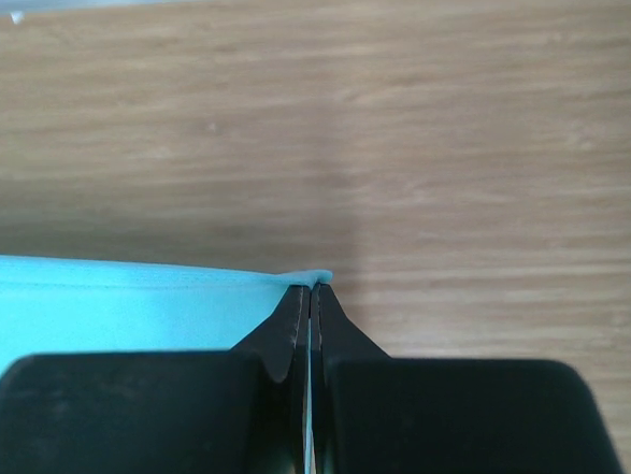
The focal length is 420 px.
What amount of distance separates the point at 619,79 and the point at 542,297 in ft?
0.345

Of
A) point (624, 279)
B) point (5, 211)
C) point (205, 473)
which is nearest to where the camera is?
point (205, 473)

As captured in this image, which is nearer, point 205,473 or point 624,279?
point 205,473

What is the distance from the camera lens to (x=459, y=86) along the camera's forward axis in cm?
19.4

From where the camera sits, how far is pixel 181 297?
0.628 feet

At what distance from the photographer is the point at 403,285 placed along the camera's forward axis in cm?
18.9

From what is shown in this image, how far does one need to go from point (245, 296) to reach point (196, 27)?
13.4 centimetres

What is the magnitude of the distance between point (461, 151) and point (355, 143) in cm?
4.9

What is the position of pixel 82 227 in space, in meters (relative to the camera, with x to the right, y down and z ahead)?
(-0.113, -0.005, 0.204)

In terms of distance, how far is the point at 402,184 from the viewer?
0.633 feet

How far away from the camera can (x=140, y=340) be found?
7.68 inches

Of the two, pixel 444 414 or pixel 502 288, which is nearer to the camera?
pixel 444 414

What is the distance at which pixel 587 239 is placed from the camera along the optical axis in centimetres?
18.4

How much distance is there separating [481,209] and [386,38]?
0.301ft

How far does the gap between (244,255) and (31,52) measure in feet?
0.499

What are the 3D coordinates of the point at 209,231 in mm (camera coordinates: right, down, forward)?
(-50, -3, 199)

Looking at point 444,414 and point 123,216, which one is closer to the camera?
point 444,414

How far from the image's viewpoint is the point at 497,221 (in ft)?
0.617

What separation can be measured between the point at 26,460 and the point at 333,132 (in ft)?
0.597

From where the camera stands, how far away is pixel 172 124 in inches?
8.05

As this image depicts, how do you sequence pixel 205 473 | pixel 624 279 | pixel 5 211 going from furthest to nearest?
pixel 5 211
pixel 624 279
pixel 205 473

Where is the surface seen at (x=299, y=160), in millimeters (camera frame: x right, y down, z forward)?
(-8, -36, 198)

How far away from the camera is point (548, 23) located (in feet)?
0.634
